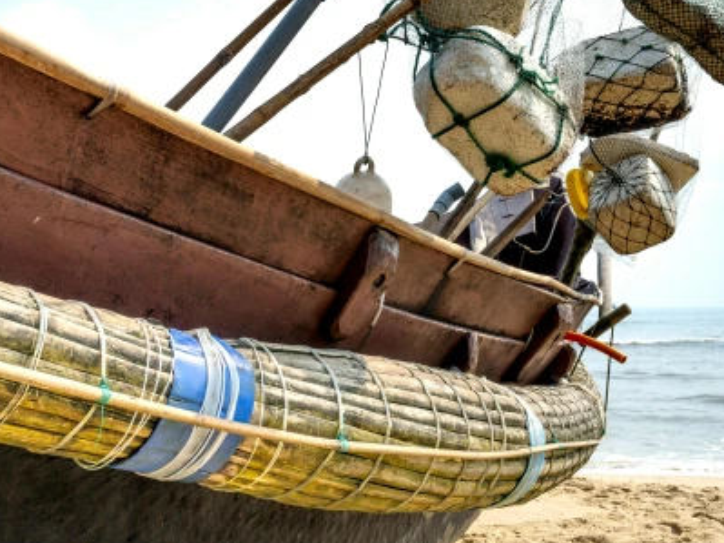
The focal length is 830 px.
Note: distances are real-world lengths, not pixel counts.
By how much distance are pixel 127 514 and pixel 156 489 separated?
94 mm

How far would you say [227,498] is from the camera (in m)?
2.32

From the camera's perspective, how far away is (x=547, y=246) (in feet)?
21.5

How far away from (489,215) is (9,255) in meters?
5.61

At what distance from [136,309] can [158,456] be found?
0.49 meters

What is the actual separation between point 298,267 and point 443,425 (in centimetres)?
60

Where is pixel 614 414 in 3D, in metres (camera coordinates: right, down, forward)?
(4.19, 2.39, 14.06)

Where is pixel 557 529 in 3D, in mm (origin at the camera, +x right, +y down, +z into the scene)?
(1261, 1662, 5438)

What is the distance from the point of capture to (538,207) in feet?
17.7

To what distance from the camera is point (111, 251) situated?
197 cm

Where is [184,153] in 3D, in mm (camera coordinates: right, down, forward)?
(-435, -289, 2002)

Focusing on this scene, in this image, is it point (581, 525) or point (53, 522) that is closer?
point (53, 522)

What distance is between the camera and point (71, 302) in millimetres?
1664

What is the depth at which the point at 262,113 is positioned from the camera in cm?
363

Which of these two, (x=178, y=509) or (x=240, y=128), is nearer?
(x=178, y=509)

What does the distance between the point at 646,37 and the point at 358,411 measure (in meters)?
3.03

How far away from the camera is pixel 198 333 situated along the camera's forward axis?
188 centimetres

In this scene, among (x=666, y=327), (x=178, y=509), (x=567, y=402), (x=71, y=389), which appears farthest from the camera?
(x=666, y=327)

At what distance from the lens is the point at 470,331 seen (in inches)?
124

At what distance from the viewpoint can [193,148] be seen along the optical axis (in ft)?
6.62

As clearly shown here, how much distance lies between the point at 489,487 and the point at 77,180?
1482 millimetres

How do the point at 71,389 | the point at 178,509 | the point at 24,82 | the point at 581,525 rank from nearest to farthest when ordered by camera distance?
the point at 71,389 → the point at 24,82 → the point at 178,509 → the point at 581,525

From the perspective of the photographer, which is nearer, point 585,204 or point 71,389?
point 71,389
